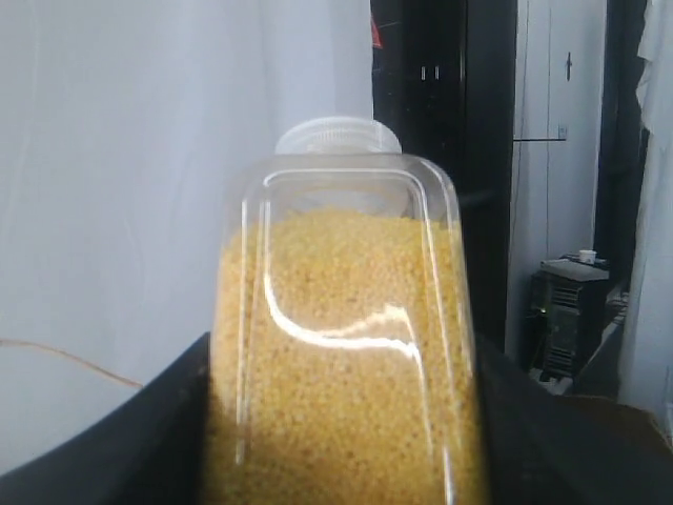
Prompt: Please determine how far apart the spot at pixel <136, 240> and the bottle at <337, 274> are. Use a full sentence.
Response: Taking depth into account, the spot at pixel <136, 240> and the bottle at <337, 274> are 1.5 feet apart.

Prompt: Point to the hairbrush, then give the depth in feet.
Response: I can't find the hairbrush in this picture.

